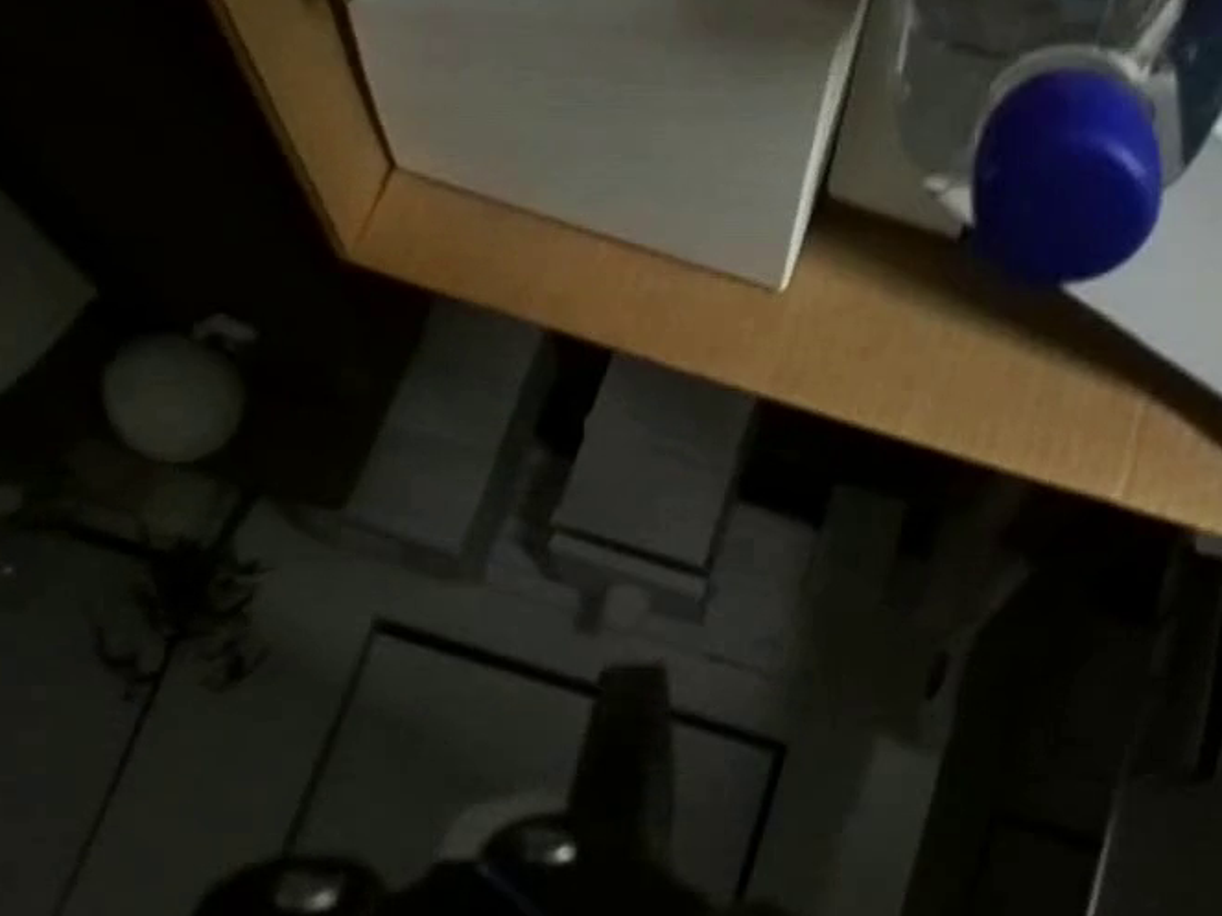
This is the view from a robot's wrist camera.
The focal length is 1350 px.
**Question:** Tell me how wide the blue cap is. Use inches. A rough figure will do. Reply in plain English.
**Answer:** The width of the blue cap is 1 inch.

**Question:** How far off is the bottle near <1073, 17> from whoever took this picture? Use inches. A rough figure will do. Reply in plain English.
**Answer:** Relative to the camera, the bottle near <1073, 17> sits at a depth of 9 inches.

